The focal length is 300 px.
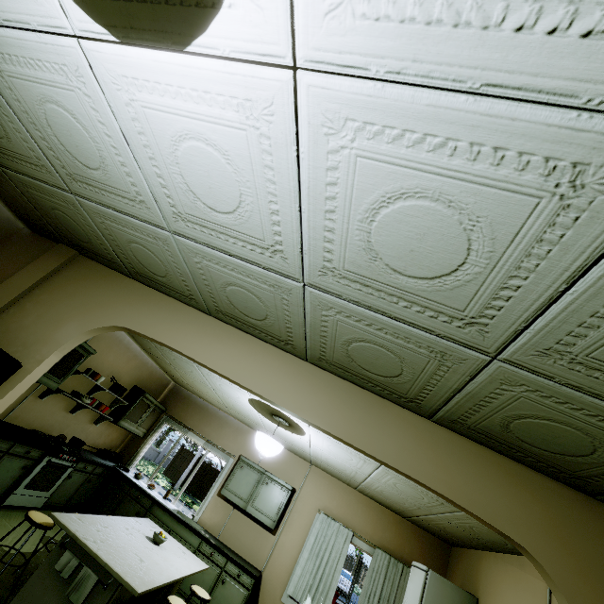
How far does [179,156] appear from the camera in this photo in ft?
4.67

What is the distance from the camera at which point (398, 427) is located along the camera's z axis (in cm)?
218

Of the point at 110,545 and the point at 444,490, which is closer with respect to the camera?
the point at 444,490

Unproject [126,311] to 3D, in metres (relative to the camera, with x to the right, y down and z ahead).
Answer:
(-1.67, 0.09, 2.88)

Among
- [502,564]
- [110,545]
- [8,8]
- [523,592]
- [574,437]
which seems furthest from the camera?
[502,564]

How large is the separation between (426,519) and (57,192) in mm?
6384

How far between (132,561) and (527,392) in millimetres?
3711

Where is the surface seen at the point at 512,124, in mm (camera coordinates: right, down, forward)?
(528, -445, 755)

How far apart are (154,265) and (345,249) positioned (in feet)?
6.21

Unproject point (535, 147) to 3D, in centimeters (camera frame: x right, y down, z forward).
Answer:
(59, -39, 77)

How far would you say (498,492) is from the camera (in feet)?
6.32

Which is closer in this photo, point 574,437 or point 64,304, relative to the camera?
point 574,437

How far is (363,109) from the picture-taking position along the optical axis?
895 millimetres

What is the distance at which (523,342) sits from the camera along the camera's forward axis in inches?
49.1

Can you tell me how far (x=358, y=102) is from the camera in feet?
2.92

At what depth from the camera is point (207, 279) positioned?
227 centimetres

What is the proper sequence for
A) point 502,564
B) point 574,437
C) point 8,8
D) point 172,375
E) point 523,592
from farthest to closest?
point 172,375, point 502,564, point 523,592, point 574,437, point 8,8

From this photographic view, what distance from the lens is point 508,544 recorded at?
3584 millimetres

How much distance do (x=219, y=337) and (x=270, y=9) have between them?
2.25 metres

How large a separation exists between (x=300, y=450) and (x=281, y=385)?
13.4 ft

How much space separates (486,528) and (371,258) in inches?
161

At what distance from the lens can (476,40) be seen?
680 mm
